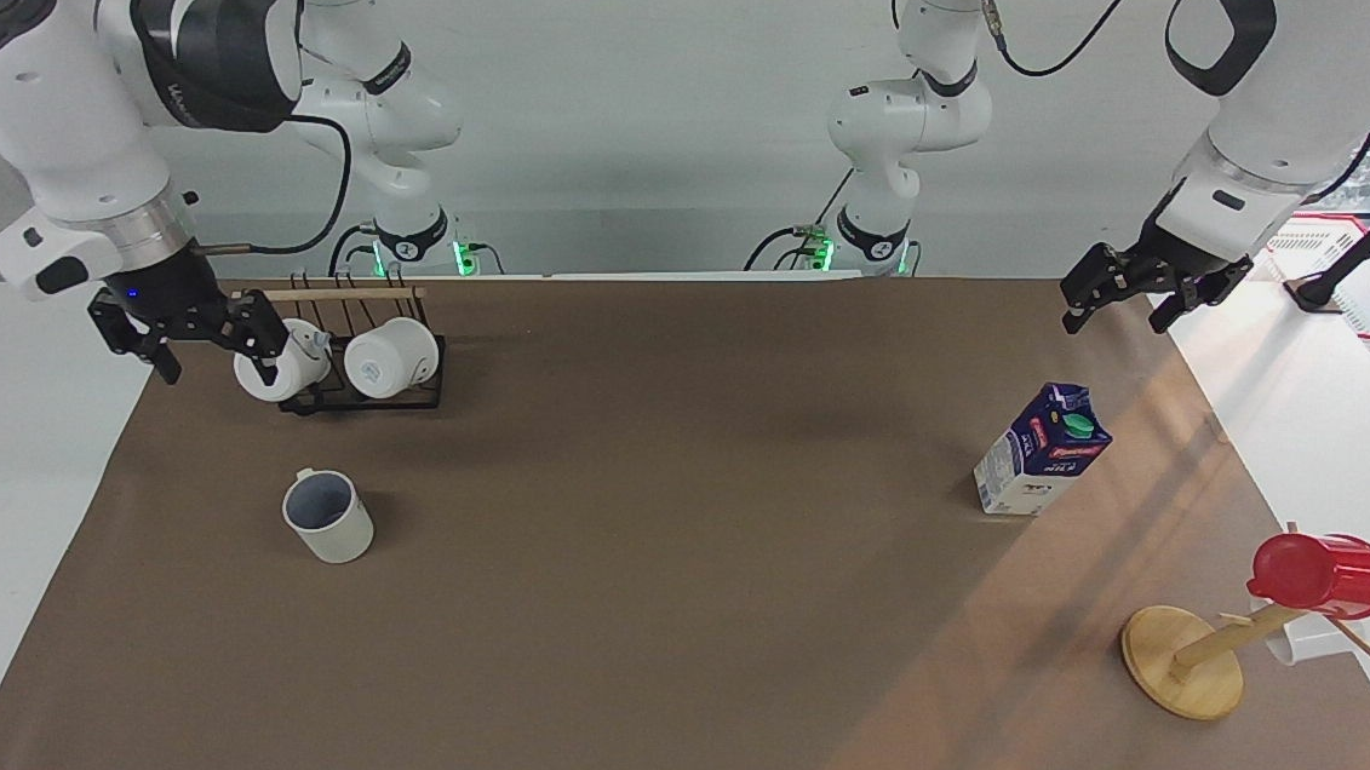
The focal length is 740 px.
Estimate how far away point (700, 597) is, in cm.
92.2
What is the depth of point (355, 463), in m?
1.03
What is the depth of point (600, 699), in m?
0.85
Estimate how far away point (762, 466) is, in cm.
103.9
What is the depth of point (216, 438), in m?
1.05
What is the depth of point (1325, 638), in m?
0.75
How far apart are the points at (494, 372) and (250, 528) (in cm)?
39.1
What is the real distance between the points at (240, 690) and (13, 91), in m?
0.65
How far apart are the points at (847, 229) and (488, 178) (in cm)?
91.8
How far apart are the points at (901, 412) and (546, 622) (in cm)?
58.9
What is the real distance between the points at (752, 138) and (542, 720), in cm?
140.1
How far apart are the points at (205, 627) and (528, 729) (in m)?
0.41
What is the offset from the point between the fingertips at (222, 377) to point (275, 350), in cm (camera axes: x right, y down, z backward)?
7.3, -2.1, 4.5
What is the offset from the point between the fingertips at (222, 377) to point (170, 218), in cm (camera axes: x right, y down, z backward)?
5.1, -10.9, 15.7
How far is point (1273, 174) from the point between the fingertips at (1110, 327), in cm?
22.5
